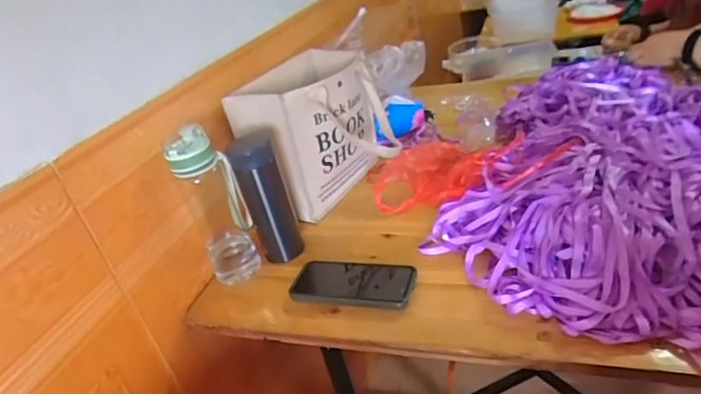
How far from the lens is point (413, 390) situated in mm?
1427

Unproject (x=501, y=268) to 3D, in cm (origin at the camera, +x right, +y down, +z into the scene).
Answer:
(18.8, 8.8, 61.1)

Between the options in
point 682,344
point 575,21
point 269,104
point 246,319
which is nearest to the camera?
point 682,344

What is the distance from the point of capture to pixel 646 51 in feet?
3.460

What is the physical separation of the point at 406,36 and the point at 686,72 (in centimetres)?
176.1

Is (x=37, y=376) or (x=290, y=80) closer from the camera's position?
(x=37, y=376)

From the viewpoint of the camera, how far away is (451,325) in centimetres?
57.6

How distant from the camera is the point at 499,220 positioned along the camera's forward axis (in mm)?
654

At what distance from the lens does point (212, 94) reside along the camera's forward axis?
78.4 cm

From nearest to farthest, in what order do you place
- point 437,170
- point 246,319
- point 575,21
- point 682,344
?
point 682,344 → point 246,319 → point 437,170 → point 575,21

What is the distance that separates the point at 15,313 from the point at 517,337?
520 mm

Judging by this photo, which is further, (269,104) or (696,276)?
(269,104)

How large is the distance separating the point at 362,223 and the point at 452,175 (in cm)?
16.5

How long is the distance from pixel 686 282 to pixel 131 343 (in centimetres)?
64.2

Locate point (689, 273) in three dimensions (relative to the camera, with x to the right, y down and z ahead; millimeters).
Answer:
(352, 79, 510)

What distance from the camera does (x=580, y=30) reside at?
2335 mm

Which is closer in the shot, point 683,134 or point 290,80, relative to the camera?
point 683,134

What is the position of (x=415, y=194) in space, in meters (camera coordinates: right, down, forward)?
(0.111, -0.004, 0.842)

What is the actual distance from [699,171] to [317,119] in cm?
51.4

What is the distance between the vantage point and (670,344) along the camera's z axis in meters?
0.491

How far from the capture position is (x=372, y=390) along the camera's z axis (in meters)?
1.455

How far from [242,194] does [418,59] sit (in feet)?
1.512

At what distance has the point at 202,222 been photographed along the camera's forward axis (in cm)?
72.6
